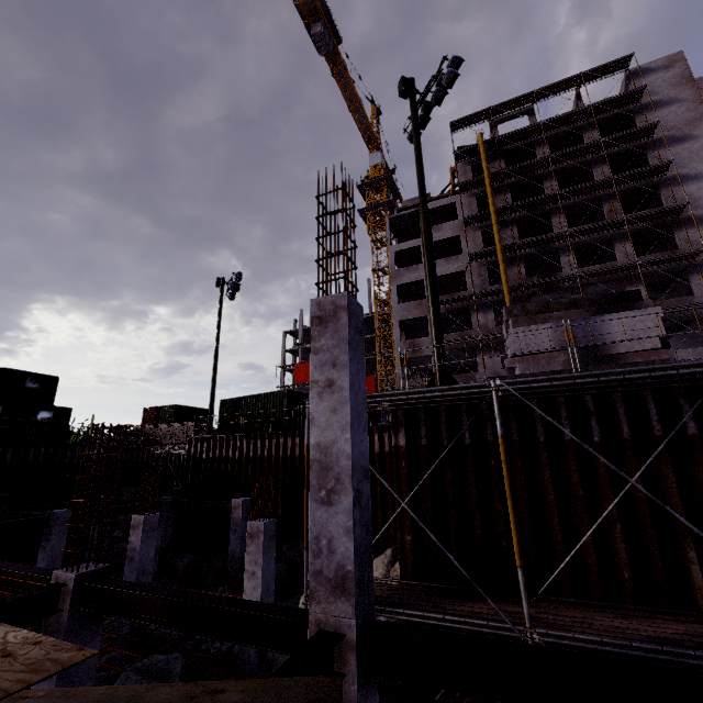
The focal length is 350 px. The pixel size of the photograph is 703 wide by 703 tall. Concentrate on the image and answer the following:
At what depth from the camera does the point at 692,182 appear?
28344 millimetres

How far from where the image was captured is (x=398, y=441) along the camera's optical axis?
8742 mm

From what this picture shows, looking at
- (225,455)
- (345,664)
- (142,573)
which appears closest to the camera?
(345,664)

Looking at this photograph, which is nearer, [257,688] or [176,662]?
[257,688]

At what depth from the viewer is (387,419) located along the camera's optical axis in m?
30.0

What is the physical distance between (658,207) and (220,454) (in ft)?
133

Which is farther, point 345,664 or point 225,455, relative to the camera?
point 225,455

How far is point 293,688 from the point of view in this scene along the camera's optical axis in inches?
116

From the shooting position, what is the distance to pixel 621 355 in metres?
10.2

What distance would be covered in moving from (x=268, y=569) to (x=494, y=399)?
8168 millimetres

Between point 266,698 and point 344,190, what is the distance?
6137 millimetres

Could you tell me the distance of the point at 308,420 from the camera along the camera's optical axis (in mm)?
7945

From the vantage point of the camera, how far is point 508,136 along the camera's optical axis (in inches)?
1361

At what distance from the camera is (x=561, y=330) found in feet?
35.5

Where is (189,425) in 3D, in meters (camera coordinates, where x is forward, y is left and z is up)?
(37.84, 17.44, -7.98)

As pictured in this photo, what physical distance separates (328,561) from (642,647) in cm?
469

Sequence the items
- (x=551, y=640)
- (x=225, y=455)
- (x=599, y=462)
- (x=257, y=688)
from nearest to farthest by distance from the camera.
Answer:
(x=257, y=688), (x=551, y=640), (x=599, y=462), (x=225, y=455)

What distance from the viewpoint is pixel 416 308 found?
35188 mm

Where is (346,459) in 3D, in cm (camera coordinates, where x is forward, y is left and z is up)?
(440, 6, -136)

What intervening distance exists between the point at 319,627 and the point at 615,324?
35.9 ft

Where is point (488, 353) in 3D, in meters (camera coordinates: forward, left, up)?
(31.31, -12.18, -0.15)

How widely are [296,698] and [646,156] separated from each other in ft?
145

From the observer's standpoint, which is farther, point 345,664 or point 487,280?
point 487,280
